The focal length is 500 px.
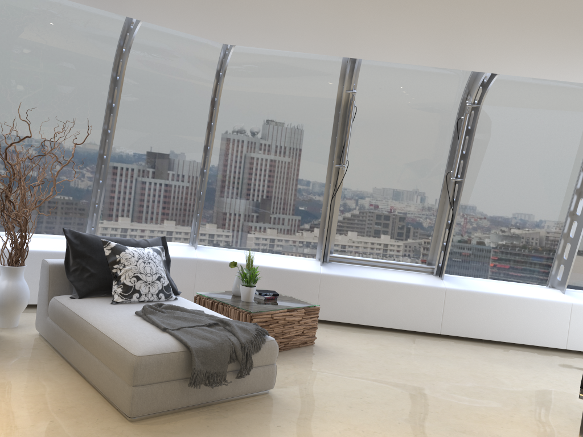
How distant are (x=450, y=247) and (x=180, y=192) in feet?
11.7

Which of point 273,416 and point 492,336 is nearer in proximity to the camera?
point 273,416

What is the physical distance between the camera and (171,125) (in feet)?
19.8

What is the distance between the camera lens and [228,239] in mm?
6722

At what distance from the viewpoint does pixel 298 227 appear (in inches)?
260

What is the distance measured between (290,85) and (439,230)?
2606 mm

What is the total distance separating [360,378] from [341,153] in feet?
9.12

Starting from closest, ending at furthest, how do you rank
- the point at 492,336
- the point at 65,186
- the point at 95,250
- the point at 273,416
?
the point at 273,416 → the point at 95,250 → the point at 65,186 → the point at 492,336

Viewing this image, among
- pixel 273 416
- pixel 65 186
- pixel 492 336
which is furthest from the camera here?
pixel 492 336

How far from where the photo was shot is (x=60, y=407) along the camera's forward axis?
317cm

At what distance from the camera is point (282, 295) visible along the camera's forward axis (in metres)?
5.58

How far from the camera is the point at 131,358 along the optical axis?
309 cm

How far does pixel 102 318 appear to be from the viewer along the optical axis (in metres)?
3.72

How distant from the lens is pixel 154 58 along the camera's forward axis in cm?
563

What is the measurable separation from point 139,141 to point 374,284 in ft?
10.8

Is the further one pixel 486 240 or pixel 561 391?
pixel 486 240

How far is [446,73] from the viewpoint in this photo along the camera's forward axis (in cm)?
573

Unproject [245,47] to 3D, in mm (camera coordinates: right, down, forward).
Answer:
(-527, -1942, 5731)

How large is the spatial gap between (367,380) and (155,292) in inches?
78.1

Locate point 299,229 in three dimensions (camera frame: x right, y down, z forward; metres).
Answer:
(0.10, 0.14, 6.62)

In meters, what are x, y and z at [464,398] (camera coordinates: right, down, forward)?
(1.44, 1.49, 4.18)

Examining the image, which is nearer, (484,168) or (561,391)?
(561,391)

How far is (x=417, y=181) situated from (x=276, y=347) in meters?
3.38
